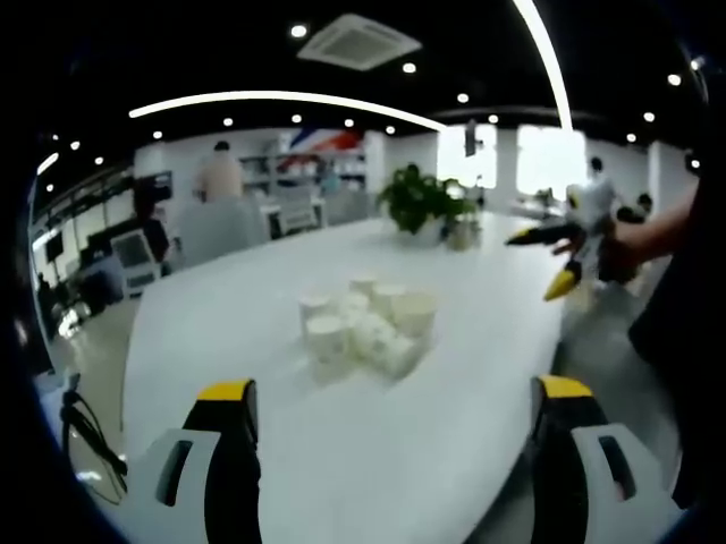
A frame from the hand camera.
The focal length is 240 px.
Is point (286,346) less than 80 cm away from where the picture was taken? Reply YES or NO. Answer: YES
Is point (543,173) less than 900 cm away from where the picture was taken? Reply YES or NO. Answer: YES
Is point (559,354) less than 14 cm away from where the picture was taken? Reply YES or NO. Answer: NO
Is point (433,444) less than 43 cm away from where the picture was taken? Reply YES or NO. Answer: YES
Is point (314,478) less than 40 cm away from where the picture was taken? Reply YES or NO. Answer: YES
